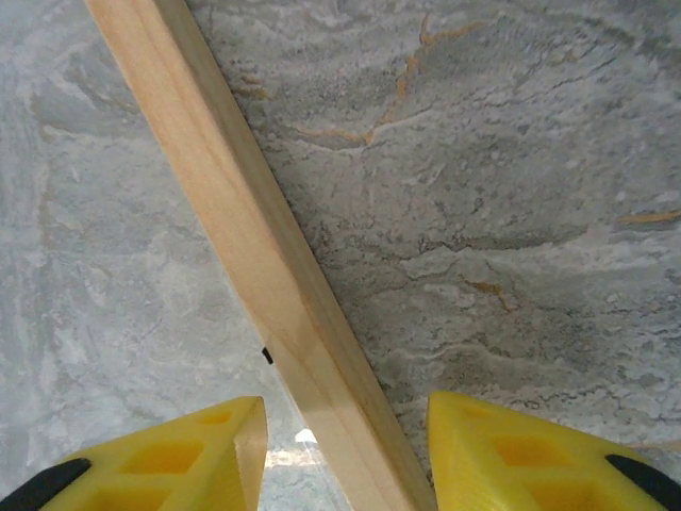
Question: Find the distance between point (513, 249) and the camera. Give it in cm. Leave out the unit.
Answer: 9.0

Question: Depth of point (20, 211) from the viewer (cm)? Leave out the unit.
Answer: 12.9

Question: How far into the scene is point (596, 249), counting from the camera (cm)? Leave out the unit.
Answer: 8.5

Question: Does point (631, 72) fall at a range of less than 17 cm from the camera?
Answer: Yep.

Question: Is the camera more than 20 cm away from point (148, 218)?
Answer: Nope.

